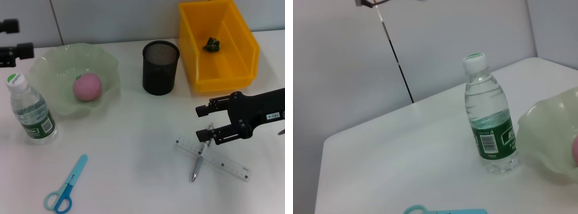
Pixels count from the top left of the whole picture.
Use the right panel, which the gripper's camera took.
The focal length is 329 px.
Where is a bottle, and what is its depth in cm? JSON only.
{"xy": [489, 124], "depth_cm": 45.7}
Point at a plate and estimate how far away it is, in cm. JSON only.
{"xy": [550, 140], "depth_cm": 50.9}
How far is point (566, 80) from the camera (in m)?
0.714
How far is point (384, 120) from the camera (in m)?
0.813
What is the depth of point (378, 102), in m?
0.852
